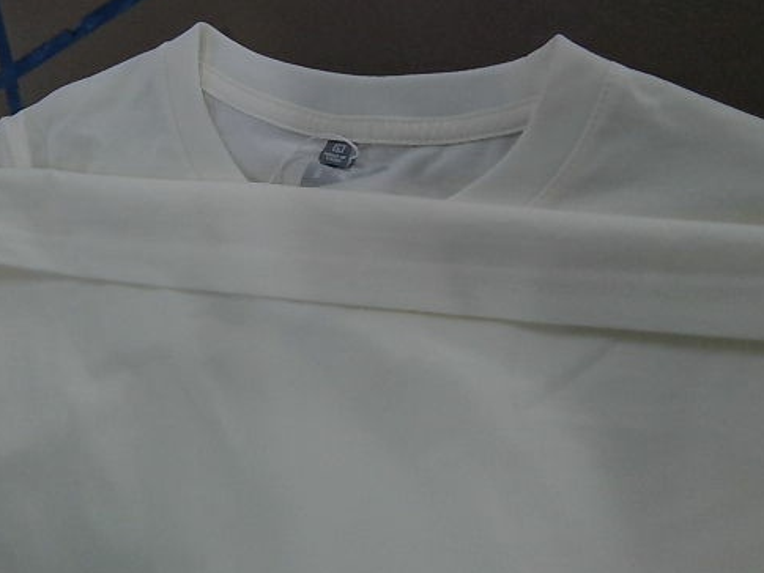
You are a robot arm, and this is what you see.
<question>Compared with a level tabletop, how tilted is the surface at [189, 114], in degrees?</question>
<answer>12</answer>
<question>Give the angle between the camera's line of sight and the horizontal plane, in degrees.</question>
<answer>69</answer>
